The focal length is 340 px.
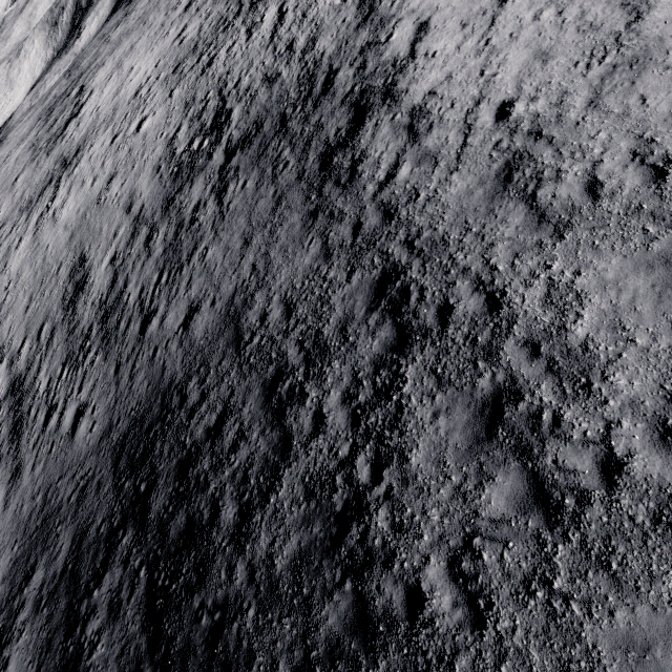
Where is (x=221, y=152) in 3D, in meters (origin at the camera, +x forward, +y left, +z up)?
(16.36, 5.60, 8.92)

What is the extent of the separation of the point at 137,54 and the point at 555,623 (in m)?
46.0

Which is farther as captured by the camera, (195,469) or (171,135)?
(171,135)

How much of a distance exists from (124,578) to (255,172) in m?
15.4

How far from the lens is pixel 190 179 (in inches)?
664

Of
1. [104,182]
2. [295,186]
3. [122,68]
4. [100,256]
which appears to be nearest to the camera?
[295,186]

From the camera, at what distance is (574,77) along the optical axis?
879cm

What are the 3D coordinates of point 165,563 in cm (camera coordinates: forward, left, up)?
(990, 503, -670)

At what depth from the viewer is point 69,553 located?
1273cm

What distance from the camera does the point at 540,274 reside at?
23.6 feet

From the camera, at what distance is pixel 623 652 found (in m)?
4.75

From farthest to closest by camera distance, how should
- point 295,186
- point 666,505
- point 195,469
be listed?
1. point 295,186
2. point 195,469
3. point 666,505

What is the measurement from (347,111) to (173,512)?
1518 centimetres

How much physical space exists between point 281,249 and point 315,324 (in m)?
3.57

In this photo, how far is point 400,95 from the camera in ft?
38.4

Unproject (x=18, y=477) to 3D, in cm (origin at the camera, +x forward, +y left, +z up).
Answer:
(1681, 1589, -707)

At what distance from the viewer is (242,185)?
14469 mm

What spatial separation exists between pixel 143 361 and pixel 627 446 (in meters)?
15.3

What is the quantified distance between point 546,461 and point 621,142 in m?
7.23

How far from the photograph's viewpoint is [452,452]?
268 inches

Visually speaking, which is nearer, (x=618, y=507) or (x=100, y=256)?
(x=618, y=507)

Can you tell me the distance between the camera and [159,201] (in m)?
17.7

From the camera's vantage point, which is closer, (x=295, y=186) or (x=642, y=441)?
(x=642, y=441)
